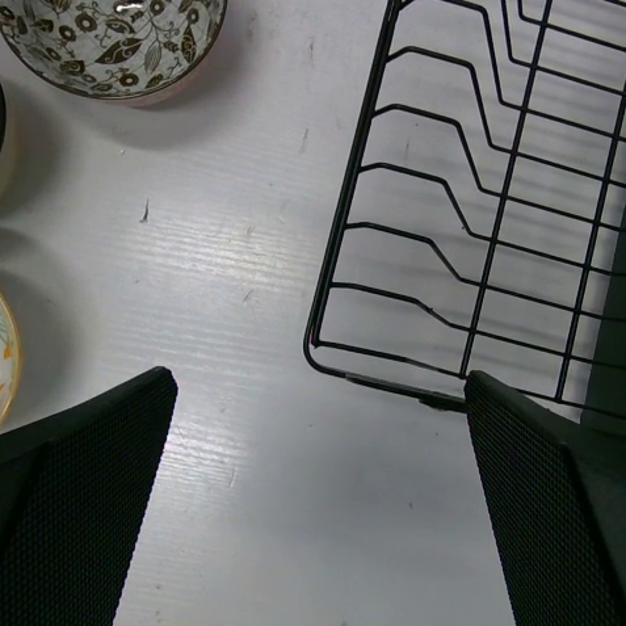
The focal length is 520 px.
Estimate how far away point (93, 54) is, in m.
0.30
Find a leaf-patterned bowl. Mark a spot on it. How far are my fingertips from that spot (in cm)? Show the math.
Where the fingertips would meet: at (317, 379), depth ≈ 14.9 cm
Leaf-patterned bowl: at (127, 51), depth ≈ 30.3 cm
Forward = object depth - fingertip depth = 30.3 - 14.9 = 15.4 cm
Right of the fingertips ≈ -11.9 cm
Down from the fingertips ≈ -17.6 cm
Distance = √(forward² + right² + down²) = √(15.4² + (-11.9)² + (-17.6)²) = 26.2 cm
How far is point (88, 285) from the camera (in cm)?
30.8
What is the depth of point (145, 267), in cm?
31.0
